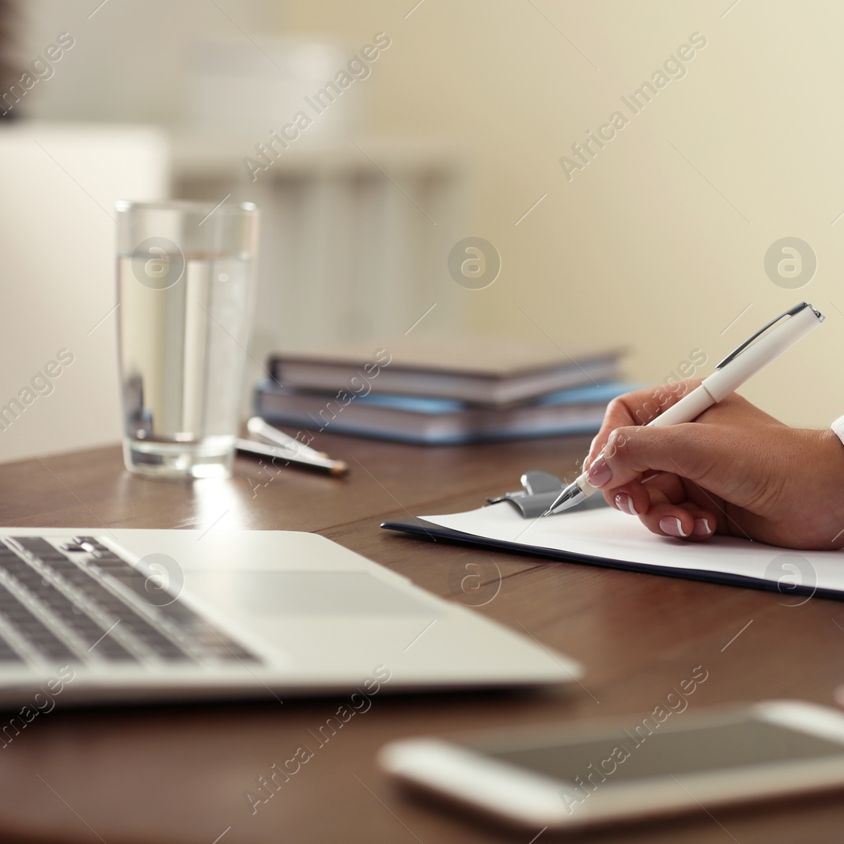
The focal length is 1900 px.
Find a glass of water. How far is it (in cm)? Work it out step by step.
Location: (183, 333)
Edge pixels: (176, 474), (191, 204)
Apparent span = √((191 - 176)² + (474 - 204)²) = 270 px
Actual span ≈ 12.3 cm
Depth = focal length · actual span / apparent span = 1900 · 12.3 / 270 = 86.6 cm
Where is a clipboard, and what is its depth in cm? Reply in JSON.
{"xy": [780, 586], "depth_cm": 69.4}
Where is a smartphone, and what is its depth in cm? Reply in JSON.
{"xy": [662, 761], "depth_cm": 51.7}
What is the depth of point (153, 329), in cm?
85.7
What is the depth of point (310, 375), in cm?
105.1
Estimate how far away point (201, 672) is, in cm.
54.9
